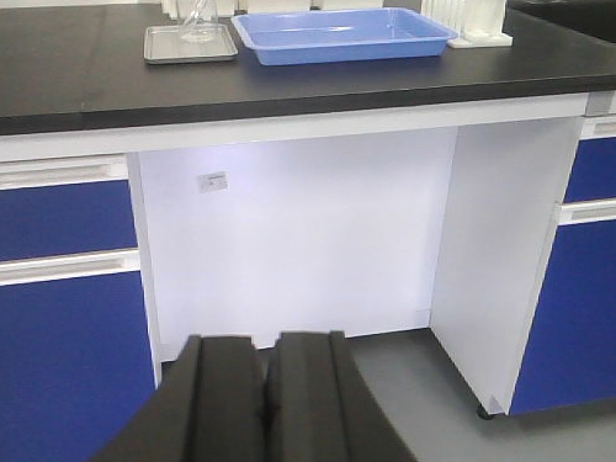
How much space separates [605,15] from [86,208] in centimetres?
123.1

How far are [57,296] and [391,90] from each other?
547mm

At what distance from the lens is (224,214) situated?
1.251 metres

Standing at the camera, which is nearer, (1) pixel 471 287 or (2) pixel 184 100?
(2) pixel 184 100

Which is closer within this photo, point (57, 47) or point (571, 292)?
point (57, 47)

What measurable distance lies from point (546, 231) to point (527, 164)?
118 mm

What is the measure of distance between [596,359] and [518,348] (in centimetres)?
15.9

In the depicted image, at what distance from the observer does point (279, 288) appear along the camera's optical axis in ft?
4.523

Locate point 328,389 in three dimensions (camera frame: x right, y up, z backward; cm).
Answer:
(0.3, -2.5, -9.6)

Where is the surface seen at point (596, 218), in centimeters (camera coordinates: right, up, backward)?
(46.6, 2.0, -102.1)

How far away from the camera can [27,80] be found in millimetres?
822

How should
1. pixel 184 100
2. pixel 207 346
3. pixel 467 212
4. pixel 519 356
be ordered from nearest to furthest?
pixel 207 346 → pixel 184 100 → pixel 519 356 → pixel 467 212

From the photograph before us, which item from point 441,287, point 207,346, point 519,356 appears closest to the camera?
point 207,346

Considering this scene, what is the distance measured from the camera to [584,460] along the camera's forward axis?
124.1 centimetres

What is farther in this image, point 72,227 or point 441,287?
point 441,287

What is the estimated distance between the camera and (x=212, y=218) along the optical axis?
1.249 m

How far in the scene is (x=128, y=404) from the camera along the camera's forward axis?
3.201ft

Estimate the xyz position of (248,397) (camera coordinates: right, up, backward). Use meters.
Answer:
(-0.009, -0.026, -0.096)

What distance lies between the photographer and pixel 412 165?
4.295ft

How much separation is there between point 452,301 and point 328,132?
718 millimetres

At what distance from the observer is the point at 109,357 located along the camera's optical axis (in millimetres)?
920

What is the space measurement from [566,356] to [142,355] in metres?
0.777

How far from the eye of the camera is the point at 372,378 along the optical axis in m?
1.415
